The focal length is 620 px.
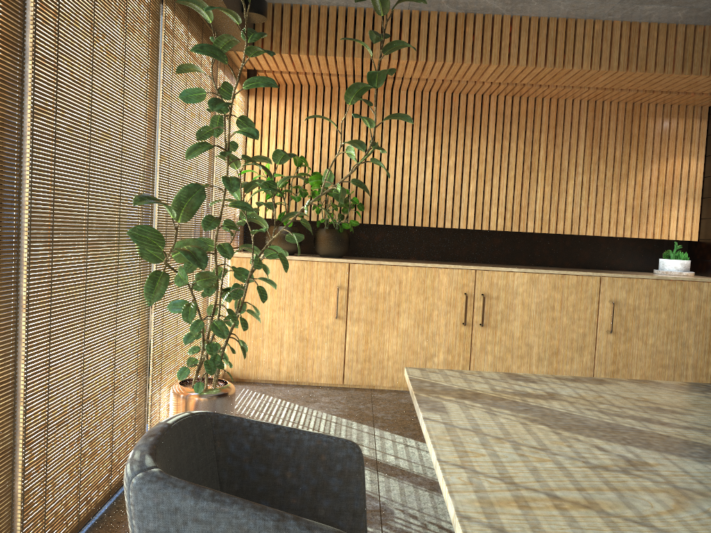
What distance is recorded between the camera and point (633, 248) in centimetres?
679

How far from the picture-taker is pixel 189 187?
3.37 meters

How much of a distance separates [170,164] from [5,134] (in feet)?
6.17

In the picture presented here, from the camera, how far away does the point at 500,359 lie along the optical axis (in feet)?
19.8

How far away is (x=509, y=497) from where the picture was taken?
4.67ft

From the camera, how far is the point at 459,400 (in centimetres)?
227

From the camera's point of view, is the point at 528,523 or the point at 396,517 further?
the point at 396,517

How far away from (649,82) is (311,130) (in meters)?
3.31

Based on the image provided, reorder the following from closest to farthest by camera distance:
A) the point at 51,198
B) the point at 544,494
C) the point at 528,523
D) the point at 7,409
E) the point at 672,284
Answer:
the point at 528,523 → the point at 544,494 → the point at 7,409 → the point at 51,198 → the point at 672,284

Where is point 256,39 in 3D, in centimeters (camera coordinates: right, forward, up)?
(-55, 341, 126)

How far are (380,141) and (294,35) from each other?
172 cm

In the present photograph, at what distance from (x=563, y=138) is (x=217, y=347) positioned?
14.2 ft

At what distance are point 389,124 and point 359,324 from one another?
226 centimetres

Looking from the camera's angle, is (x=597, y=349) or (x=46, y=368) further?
(x=597, y=349)

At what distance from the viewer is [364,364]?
6061 mm

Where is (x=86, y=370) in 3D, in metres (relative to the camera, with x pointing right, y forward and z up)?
(-1.28, 2.93, -0.49)

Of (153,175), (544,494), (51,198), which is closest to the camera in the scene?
(544,494)

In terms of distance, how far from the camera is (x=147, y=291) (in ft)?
11.3

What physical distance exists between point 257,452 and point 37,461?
112cm

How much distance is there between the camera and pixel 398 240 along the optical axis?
6.80m

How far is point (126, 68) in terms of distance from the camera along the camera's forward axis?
127 inches

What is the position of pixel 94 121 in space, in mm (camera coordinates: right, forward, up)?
(-1215, 2869, 675)

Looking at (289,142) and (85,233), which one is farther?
(289,142)
